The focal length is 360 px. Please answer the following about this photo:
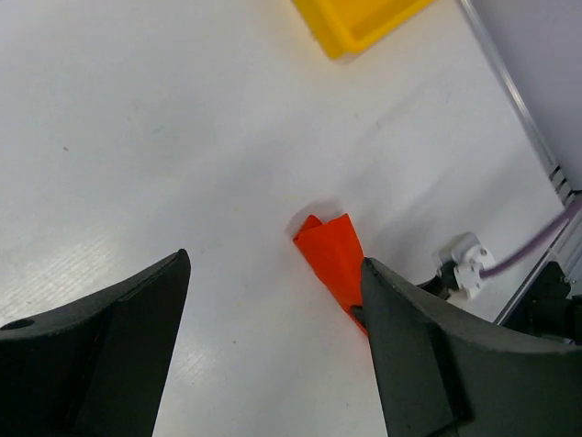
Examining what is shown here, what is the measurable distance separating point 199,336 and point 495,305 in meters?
0.47

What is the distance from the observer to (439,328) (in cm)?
7.8

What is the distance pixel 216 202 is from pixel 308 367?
0.23m

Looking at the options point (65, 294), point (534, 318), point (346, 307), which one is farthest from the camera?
point (534, 318)

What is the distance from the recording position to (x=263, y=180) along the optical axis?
435mm

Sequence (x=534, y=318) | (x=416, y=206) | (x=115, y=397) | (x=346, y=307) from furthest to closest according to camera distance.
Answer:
(x=534, y=318) → (x=416, y=206) → (x=346, y=307) → (x=115, y=397)

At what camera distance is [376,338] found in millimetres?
124

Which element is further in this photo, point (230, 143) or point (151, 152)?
point (230, 143)

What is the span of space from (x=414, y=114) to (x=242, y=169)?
0.28 meters

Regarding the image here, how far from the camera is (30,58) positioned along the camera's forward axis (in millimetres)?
347

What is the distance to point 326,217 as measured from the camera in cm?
46.8

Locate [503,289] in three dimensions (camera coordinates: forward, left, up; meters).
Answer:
(0.594, -0.354, -0.118)

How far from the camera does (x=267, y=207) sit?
43.6cm

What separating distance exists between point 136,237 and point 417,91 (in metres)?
0.44

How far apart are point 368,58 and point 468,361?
1.703 ft

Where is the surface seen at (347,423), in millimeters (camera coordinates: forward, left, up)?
(466, -74, -269)

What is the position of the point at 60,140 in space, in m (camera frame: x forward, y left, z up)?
(0.352, 0.229, 0.078)

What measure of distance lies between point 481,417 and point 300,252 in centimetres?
39.1

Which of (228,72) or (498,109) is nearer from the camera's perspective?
(228,72)

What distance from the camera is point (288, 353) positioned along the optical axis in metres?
0.44

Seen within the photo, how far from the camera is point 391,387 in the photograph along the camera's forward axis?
0.347 feet

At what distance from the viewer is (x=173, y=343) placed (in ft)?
0.43
